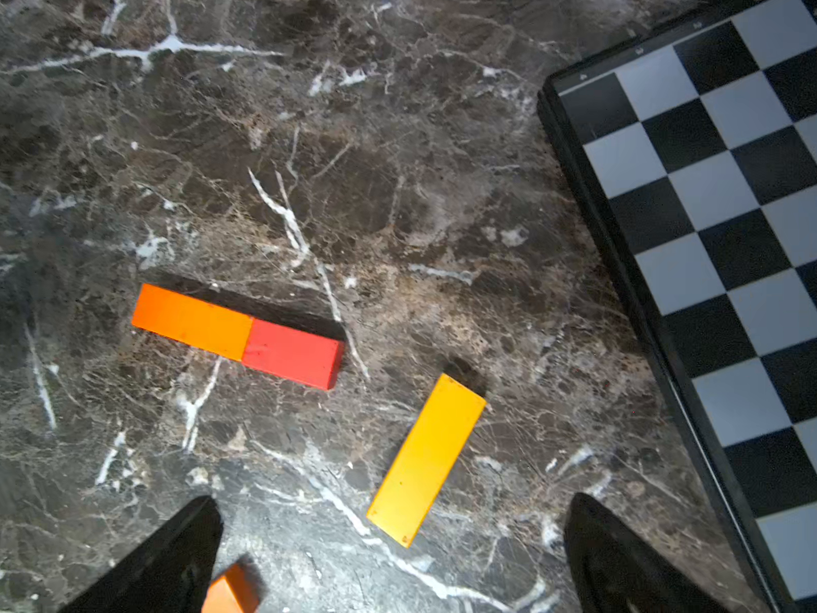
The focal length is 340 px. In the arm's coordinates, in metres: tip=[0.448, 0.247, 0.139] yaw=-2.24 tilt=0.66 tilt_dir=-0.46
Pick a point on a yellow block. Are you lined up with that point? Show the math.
Yellow block: pixel (425, 458)
Spot straight below the gripper: (416, 444)
Offset right in the picture: about 0.005 m
Offset up in the picture: about -0.008 m
Picture right, in the arm's axes = (cos(yaw), sin(yaw)) = (cos(-2.24), sin(-2.24)) = (-0.620, -0.784)
Picture up, in the arm's axes = (-sin(yaw), cos(yaw)) = (0.784, -0.620)
Move = offset right * picture right + offset up * picture up = 0.005 * (-0.620, -0.784) + (-0.008) * (0.784, -0.620) = (-0.009, 0.001) m
New position = tip + move = (0.448, 0.247) + (-0.009, 0.001) = (0.439, 0.248) m
Length of the move = sqrt((-0.009)^2 + 0.001^2) = 0.009 m
Lined up (within 0.02 m)? 0.009 < 0.02, so yes
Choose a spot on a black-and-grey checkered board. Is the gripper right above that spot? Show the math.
Black-and-grey checkered board: pixel (749, 213)
Spot straight below the gripper: (416, 444)
Offset right in the picture: about 0.171 m
Offset up in the picture: about 0.114 m
Picture right, in the arm's axes = (cos(yaw), sin(yaw)) = (cos(-2.24), sin(-2.24)) = (-0.620, -0.784)
Picture up, in the arm's axes = (-sin(yaw), cos(yaw)) = (0.784, -0.620)
Move = offset right * picture right + offset up * picture up = 0.171 * (-0.620, -0.784) + 0.114 * (0.784, -0.620) = (-0.017, -0.205) m
New position = tip + move = (0.448, 0.247) + (-0.017, -0.205) = (0.431, 0.042) m
Length of the move = sqrt((-0.017)^2 + (-0.205)^2) = 0.206 m
Lined up (within 0.02 m)? 0.206 >= 0.02, so no
